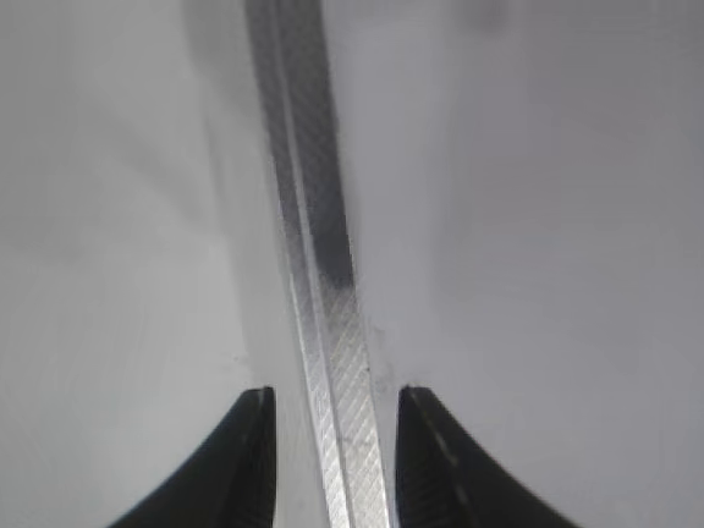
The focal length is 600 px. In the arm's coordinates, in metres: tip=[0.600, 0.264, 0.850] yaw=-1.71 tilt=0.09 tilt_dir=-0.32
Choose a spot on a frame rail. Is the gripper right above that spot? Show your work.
Frame rail: pixel (326, 367)
Going straight down, the gripper lands at: (334, 354)
Error right in the picture ≈ -0.003 m
Error up in the picture ≈ -0.003 m
Picture right, in the arm's axes = (cos(yaw), sin(yaw)) = (cos(-1.71), sin(-1.71)) = (-0.139, -0.990)
Picture up, in the arm's axes = (-sin(yaw), cos(yaw)) = (0.990, -0.139)
Move = error right × picture right + error up × picture up = -0.003 × (-0.139, -0.990) + (-0.003) × (0.990, -0.139) = (-0.003, 0.003) m
New position = tip + move = (0.600, 0.264) + (-0.003, 0.003) = (0.597, 0.267) m
Length of the move = √((-0.003)² + 0.003²) = 0.004 m
Lined up (within 0.02 m)? 0.004 < 0.02, so yes
